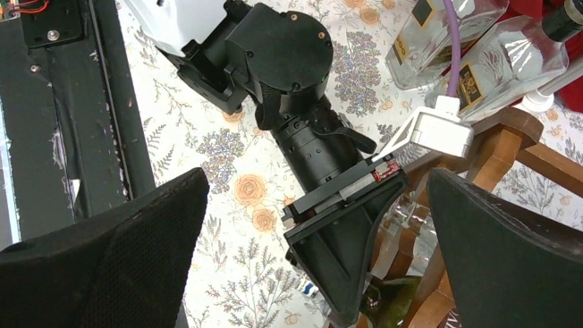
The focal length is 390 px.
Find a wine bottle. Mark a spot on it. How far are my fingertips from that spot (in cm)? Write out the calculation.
Where the fingertips would meet: at (319, 177), depth ≈ 14.9 cm
Wine bottle: at (516, 58), depth ≈ 36.8 cm
Ahead = object depth - fingertip depth = 36.8 - 14.9 = 21.9 cm
Right of the fingertips ≈ 18.8 cm
Down from the fingertips ≈ -8.6 cm
Distance = √(ahead² + right² + down²) = √(21.9² + 18.8² + (-8.6)²) = 30.1 cm
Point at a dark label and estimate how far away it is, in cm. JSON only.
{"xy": [421, 11], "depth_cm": 42.9}
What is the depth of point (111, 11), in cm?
53.8
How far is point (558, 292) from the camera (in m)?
0.07
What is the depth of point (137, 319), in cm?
9.2
